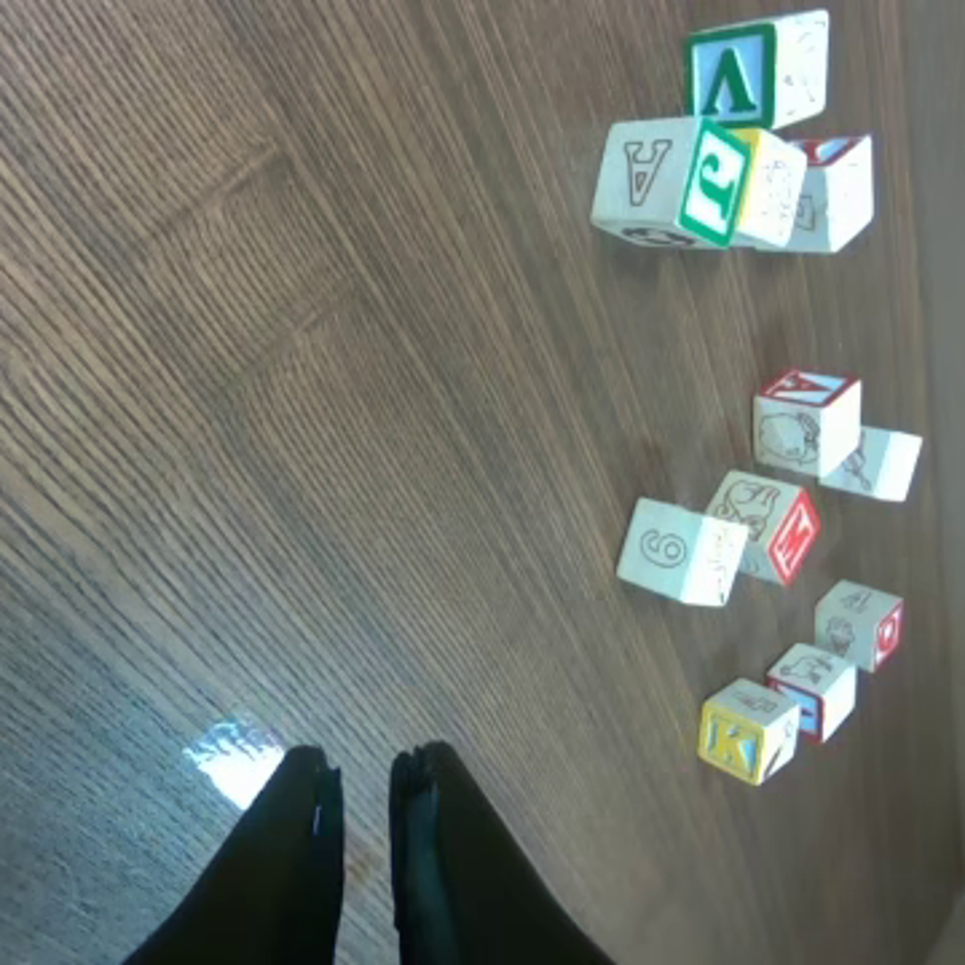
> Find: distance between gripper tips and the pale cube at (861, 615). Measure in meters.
0.405 m
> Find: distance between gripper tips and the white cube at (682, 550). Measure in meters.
0.223 m
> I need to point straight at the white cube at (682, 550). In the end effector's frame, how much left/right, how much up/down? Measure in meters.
right by 0.103 m, then down by 0.077 m
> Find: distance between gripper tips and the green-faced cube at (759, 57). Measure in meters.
0.251 m
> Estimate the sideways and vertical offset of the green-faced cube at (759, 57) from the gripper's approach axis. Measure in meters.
right by 0.112 m, then up by 0.073 m
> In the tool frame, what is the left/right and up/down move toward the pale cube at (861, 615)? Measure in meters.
right by 0.237 m, then down by 0.171 m
